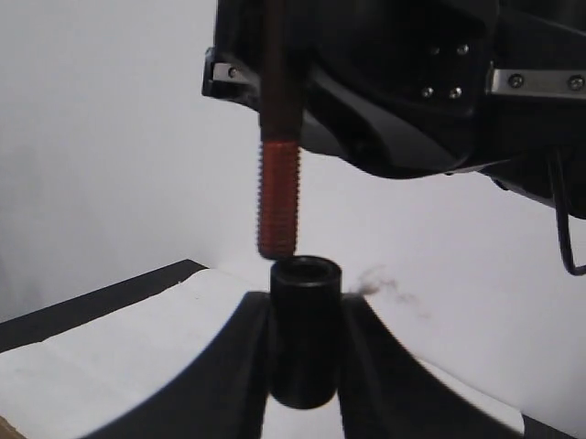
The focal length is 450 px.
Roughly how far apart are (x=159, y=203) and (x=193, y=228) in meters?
0.089

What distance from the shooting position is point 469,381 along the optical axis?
2.342ft

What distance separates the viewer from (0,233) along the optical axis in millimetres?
1169

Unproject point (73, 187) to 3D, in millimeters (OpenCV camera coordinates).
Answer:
(-483, -27, 1001)

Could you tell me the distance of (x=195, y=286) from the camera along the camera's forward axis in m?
0.827

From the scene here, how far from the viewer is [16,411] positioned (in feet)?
1.566

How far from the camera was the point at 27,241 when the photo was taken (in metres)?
1.124

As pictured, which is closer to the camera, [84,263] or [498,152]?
[498,152]

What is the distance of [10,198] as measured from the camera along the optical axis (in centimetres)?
111.4

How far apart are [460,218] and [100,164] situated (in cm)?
71.2

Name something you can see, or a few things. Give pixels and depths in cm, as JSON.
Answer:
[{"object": "bolt", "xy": [276, 202], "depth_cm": 10.3}, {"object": "upright sleeve", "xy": [304, 315], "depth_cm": 10.3}]

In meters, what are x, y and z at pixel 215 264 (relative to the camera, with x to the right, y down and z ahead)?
(-0.152, 0.126, 0.882)

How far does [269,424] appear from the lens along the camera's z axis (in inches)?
21.45

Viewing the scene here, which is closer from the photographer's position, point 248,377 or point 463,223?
point 248,377

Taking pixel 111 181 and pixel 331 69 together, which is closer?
pixel 331 69

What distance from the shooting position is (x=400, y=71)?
13.1cm

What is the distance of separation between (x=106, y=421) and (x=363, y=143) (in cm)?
48.0

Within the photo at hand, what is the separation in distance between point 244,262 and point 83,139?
1.416 feet
